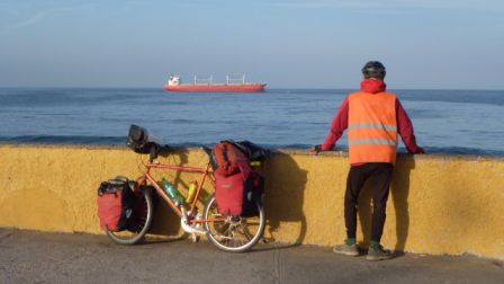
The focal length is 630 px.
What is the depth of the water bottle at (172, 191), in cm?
587.5
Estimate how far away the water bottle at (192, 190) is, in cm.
582.8
